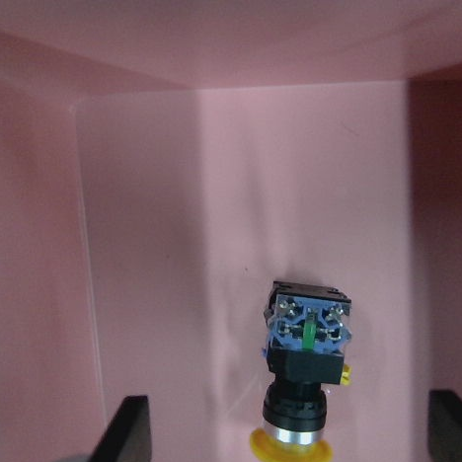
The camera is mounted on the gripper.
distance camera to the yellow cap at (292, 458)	0.201 m
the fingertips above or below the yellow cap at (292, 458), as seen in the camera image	above
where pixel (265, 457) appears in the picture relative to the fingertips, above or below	below
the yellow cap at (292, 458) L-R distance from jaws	0.006 m right
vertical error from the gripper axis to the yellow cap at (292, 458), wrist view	0.044 m down
